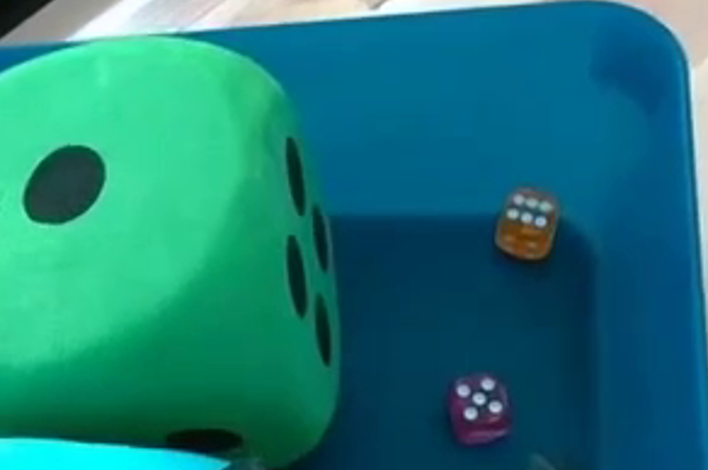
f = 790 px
The span of the small red die from edge to edge is 1.5cm.
The estimated distance from the small red die near x=476, y=398 to the blue tray near x=471, y=102 is 7.1cm.
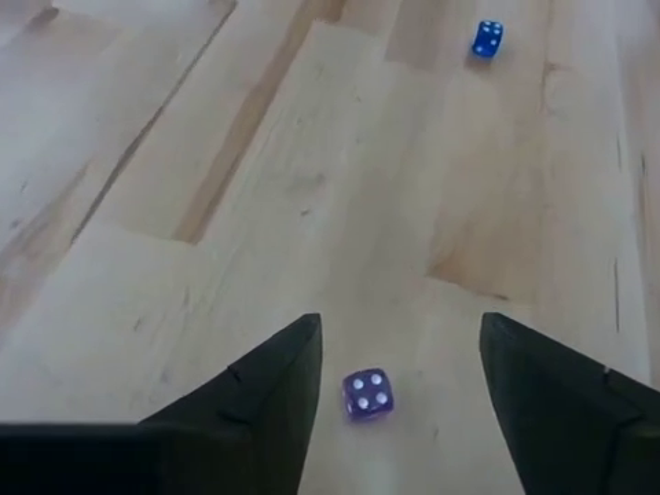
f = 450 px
The span of the small purple die near x=367, y=392 from edge to edge is 1.5cm.
The estimated distance from the small blue die near x=490, y=32 to the small purple die near x=367, y=392 is 20.4cm.
